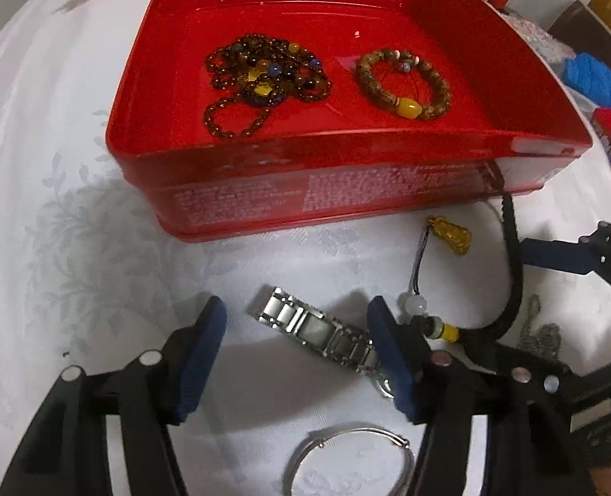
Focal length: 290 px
is there a red tin box here
Answer:
Yes.
